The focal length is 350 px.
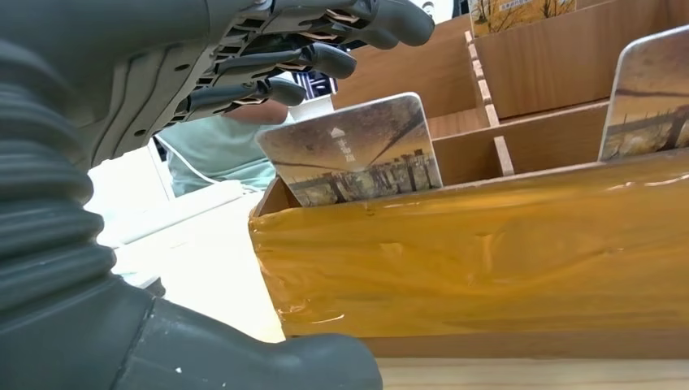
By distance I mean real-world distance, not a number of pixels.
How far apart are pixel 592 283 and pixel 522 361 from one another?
1.56 inches

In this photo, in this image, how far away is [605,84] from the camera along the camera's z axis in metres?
0.197

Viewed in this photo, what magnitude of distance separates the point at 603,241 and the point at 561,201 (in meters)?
0.018

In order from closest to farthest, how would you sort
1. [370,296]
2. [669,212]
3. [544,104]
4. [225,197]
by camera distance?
[669,212]
[370,296]
[544,104]
[225,197]

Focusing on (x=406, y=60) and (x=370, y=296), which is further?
(x=406, y=60)

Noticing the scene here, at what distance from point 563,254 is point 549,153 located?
0.040m

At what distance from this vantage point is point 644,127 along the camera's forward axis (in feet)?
0.306

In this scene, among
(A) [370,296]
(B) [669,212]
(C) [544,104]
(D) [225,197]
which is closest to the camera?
(B) [669,212]

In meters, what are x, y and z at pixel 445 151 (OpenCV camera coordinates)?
(0.040, -0.018, 0.140)

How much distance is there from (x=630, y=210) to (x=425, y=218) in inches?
2.32

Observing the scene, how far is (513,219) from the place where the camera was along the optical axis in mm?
111

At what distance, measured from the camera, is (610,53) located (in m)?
0.191

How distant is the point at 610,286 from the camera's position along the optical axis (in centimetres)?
11.1

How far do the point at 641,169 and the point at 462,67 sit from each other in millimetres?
159

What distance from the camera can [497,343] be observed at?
129mm

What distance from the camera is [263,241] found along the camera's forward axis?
0.140 meters

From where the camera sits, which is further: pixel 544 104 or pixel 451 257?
pixel 544 104

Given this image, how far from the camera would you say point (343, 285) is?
0.138 metres

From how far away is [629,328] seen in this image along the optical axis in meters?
0.114

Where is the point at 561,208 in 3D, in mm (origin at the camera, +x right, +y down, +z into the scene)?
(66, 3, 106)

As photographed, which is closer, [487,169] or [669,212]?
[669,212]

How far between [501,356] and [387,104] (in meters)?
0.103

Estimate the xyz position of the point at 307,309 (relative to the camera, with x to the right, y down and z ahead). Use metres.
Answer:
(-0.015, 0.046, 0.147)
